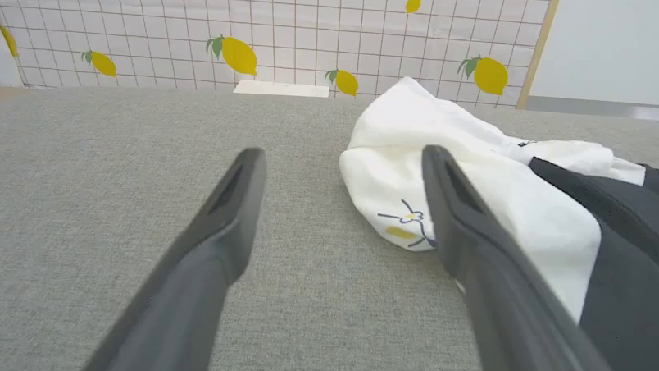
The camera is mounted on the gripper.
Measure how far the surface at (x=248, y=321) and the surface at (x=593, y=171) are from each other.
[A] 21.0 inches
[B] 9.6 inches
[B] 9.6 inches
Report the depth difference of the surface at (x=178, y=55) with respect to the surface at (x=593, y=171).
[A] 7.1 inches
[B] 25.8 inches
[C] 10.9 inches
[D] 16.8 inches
[B] 25.8 inches
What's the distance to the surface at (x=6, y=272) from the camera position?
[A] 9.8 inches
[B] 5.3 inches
[A] 9.8 inches
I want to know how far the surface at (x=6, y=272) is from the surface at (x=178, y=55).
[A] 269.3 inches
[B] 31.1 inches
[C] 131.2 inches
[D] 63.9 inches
[B] 31.1 inches
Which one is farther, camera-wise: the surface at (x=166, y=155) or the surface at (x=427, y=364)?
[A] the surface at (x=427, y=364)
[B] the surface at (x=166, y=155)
[B] the surface at (x=166, y=155)
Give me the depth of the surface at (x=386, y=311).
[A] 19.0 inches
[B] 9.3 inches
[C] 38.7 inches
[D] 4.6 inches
[B] 9.3 inches
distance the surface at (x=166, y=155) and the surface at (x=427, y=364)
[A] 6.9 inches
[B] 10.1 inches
[B] 10.1 inches
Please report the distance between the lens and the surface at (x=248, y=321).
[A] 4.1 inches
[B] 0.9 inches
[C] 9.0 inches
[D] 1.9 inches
[C] 9.0 inches
